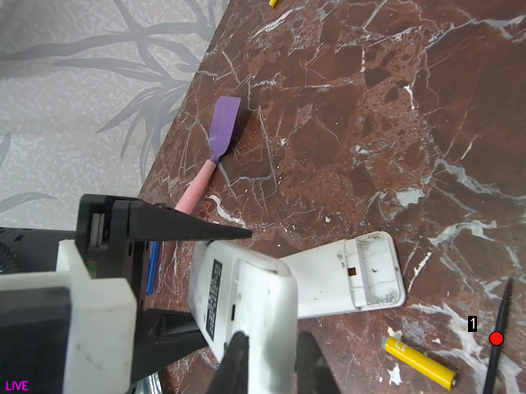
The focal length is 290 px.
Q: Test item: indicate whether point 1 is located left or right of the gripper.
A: Right
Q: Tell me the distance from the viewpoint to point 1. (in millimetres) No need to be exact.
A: 173 millimeters
